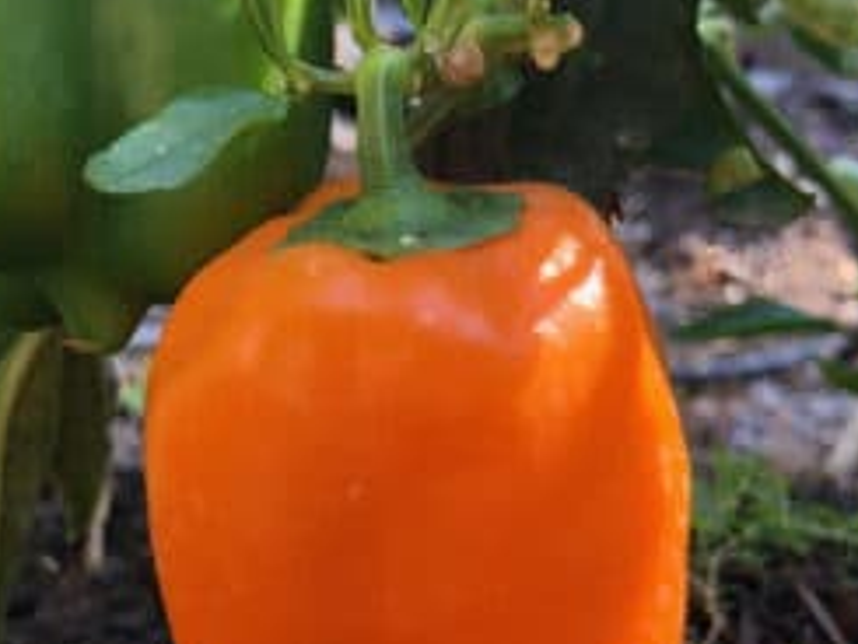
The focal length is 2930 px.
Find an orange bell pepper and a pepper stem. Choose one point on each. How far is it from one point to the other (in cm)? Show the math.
Orange bell pepper: pixel (429, 572), depth ≈ 39.4 cm
Pepper stem: pixel (400, 180), depth ≈ 40.0 cm
Offset across the image ≈ 5.3 cm
Depth offset = 40.0 - 39.4 = 0.6 cm
Straight-line distance = √(offset across the image² + depth offset²) = √(5.3² + 0.6²) = 5.3 cm
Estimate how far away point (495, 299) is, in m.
0.389
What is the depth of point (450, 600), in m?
0.395
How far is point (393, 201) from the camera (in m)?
0.398
